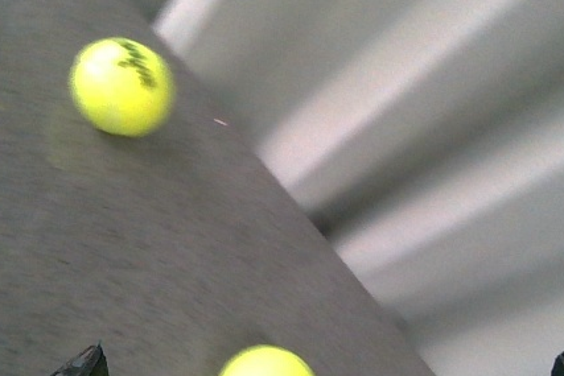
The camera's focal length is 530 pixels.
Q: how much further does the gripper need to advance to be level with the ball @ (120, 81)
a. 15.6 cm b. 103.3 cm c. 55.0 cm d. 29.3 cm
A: d
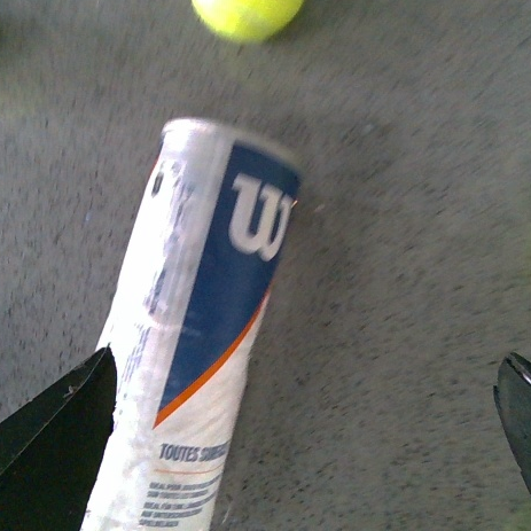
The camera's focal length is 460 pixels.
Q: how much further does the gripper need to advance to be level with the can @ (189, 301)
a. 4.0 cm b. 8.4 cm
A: b
